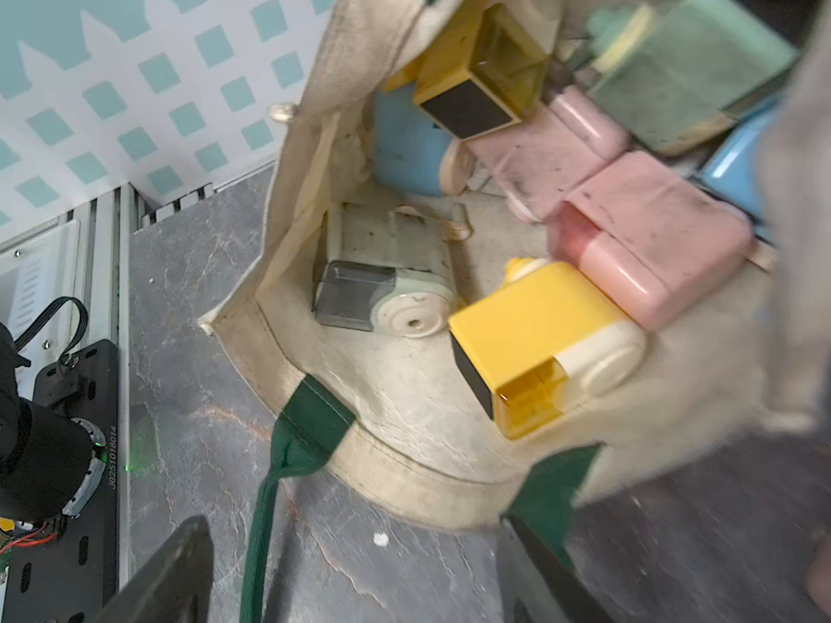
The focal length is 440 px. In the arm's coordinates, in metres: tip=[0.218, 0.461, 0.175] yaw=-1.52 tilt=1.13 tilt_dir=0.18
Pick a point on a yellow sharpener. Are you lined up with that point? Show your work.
Yellow sharpener: at (549, 345)
Where the gripper would land if lowered straight down: (437, 616)
Error right in the picture ≈ 0.071 m
Error up in the picture ≈ 0.100 m
Picture right, in the arm's axes = (cos(yaw), sin(yaw)) = (cos(-1.52), sin(-1.52)) = (0.051, -0.999)
Picture up, in the arm's axes = (-sin(yaw), cos(yaw)) = (0.999, 0.051)
Move = error right × picture right + error up × picture up = 0.071 × (0.051, -0.999) + 0.100 × (0.999, 0.051) = (0.104, -0.066) m
Target = tip + move = (0.218, 0.461) + (0.104, -0.066) = (0.322, 0.395) m
Distance to move = √(0.104² + (-0.066)²) = 0.123 m
Lined up (within 0.02 m)? 0.123 ≥ 0.02, so no
